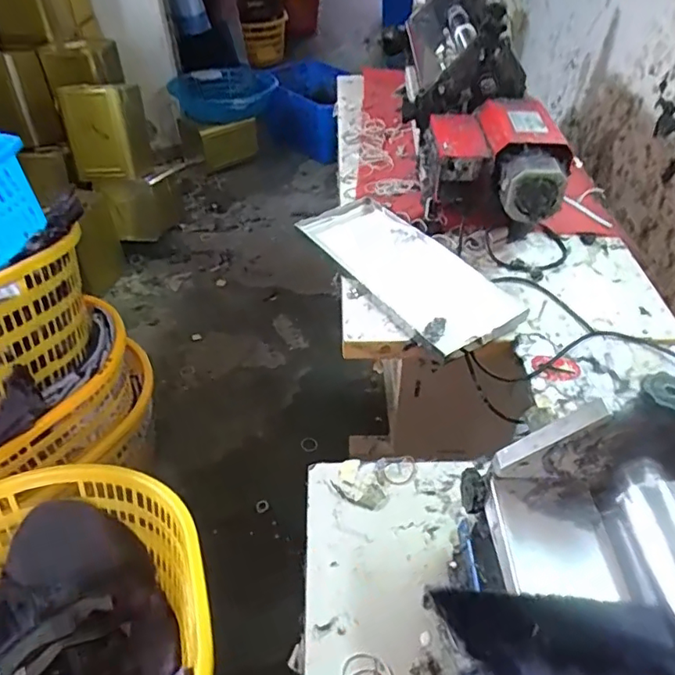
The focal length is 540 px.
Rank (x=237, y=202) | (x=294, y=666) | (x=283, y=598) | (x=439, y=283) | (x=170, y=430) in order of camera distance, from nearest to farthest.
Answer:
(x=294, y=666)
(x=439, y=283)
(x=283, y=598)
(x=170, y=430)
(x=237, y=202)

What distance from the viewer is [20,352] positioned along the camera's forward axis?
1.056m

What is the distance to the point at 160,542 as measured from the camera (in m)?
0.982

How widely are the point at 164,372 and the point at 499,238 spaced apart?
4.008 ft

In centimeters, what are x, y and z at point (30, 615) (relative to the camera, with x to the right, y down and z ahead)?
(-50.4, 45.7, 89.0)

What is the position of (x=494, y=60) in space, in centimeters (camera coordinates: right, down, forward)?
(30.3, -53.2, 105.4)

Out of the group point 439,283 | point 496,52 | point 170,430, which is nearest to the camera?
point 439,283

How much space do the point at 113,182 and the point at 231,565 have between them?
4.659 ft

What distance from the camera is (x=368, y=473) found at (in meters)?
0.693

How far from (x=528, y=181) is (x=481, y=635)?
70.8 centimetres

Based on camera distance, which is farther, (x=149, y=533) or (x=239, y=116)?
(x=239, y=116)

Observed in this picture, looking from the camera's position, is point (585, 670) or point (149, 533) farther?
point (149, 533)

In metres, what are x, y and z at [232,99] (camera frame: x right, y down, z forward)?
(-0.510, -1.160, 2.707)

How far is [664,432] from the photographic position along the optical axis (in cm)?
44.4

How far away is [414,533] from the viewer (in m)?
0.636

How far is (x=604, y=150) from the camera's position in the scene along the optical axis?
1.637 meters

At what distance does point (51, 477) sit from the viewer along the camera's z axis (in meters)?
0.944

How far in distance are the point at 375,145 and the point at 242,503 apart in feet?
3.294

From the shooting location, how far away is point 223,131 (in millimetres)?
2641

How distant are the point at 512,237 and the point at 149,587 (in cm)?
93.3

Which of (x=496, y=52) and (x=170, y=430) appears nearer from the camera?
(x=496, y=52)

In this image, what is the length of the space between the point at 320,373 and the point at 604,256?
102.0 cm

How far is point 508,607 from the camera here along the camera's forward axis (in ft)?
1.293
